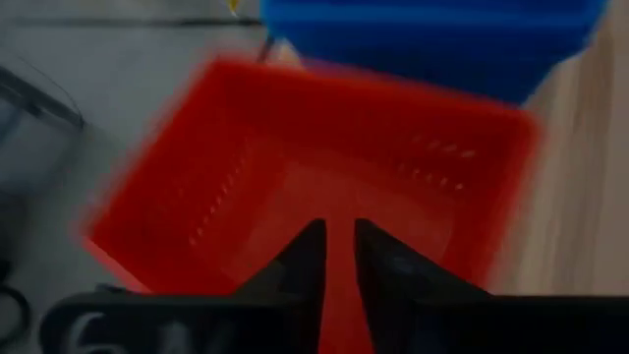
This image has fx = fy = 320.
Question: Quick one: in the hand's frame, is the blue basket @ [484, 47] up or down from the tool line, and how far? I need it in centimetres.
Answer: It's 6.2 centimetres up.

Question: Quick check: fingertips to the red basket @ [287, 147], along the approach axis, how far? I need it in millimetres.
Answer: 96 millimetres forward.

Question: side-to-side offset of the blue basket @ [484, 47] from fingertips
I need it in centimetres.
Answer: 5.8 centimetres to the right, approximately.

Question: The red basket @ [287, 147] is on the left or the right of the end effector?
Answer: Left, as far as I can tell.

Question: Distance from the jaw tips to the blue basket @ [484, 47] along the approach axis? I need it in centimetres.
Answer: The blue basket @ [484, 47] is 4.3 centimetres ahead.

